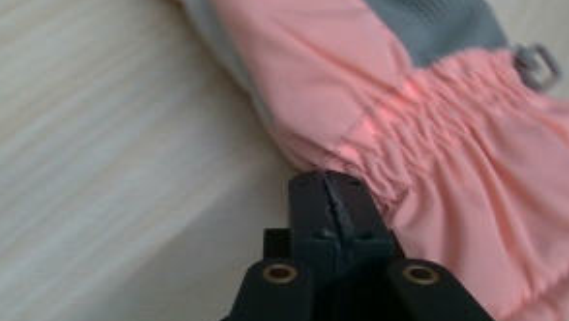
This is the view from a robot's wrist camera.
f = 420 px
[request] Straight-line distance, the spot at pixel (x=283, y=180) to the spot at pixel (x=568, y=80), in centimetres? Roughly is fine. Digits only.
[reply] 13
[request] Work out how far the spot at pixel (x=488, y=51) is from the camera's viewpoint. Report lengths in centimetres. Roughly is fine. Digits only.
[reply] 16
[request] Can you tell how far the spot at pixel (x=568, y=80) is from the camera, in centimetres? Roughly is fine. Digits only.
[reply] 17
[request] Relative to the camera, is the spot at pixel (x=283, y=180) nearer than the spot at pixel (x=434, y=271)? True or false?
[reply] False.
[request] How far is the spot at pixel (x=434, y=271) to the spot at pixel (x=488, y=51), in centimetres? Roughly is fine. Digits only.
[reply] 11
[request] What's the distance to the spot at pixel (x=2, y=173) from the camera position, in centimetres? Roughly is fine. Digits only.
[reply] 12
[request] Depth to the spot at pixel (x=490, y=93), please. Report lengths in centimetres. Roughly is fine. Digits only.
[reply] 14
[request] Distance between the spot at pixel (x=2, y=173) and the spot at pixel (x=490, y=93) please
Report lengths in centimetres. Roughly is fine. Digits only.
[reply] 16
